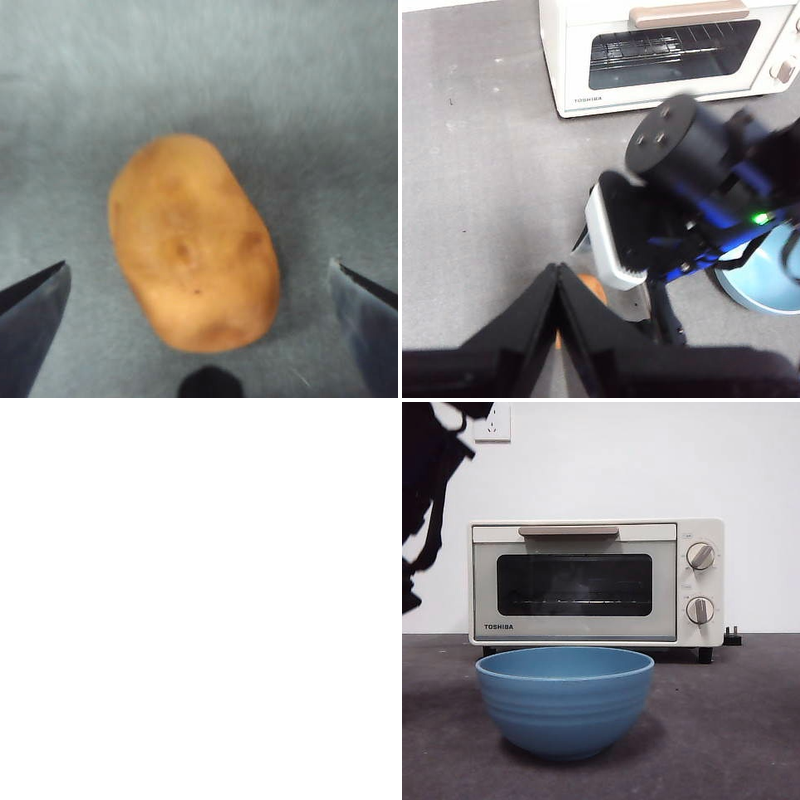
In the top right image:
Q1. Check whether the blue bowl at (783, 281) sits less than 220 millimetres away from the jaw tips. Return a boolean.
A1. false

